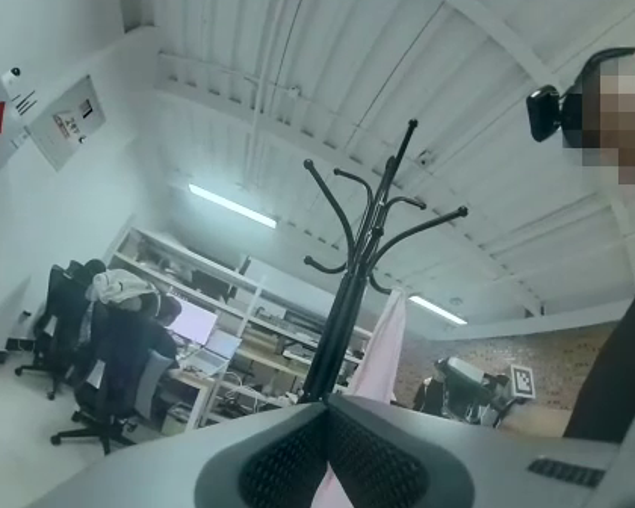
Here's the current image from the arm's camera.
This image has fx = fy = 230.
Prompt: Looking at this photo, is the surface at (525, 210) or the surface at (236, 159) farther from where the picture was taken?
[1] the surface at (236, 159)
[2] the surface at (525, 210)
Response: 1

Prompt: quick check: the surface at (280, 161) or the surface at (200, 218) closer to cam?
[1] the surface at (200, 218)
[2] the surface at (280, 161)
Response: 2

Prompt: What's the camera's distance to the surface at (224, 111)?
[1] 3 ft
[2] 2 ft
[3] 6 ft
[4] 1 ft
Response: 3

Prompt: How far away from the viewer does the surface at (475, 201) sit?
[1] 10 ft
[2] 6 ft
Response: 2

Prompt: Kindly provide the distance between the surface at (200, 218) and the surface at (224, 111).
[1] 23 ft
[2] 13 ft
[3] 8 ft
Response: 3

